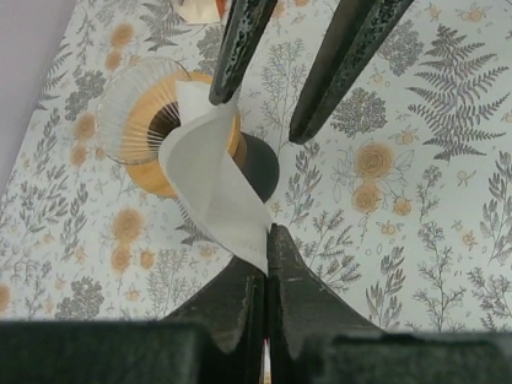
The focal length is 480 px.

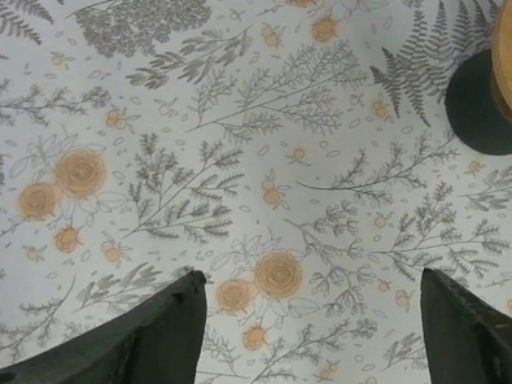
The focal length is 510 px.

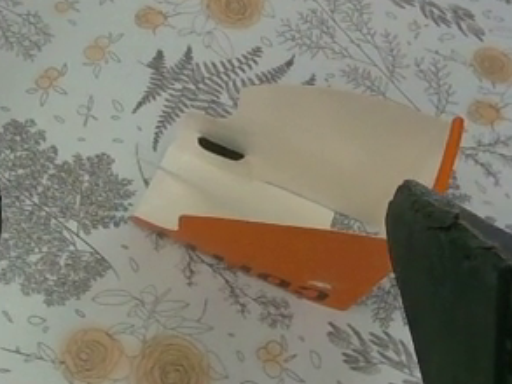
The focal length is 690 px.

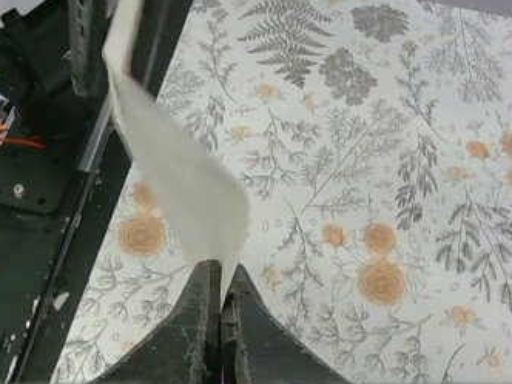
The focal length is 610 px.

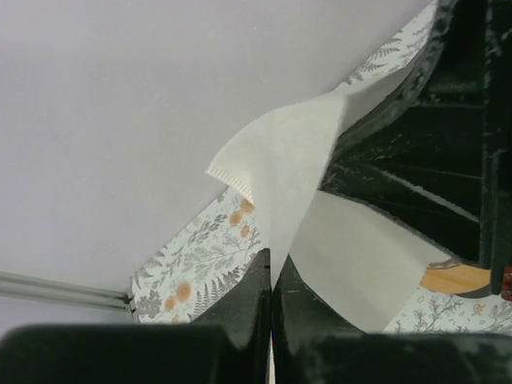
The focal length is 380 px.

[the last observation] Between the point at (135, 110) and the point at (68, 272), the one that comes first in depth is the point at (135, 110).
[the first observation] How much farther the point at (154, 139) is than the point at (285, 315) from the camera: 0.37 m.
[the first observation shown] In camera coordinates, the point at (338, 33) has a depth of 0.12 m.
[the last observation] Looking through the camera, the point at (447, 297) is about 0.46 m away.
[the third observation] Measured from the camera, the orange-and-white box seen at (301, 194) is 0.39 m away.
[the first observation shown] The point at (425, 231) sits 0.47 m from the camera.
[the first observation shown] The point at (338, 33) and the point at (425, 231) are 0.39 m apart.
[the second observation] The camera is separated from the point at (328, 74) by 0.43 m.
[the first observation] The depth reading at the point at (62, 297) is 0.62 m.
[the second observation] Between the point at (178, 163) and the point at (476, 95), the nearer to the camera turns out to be the point at (476, 95).
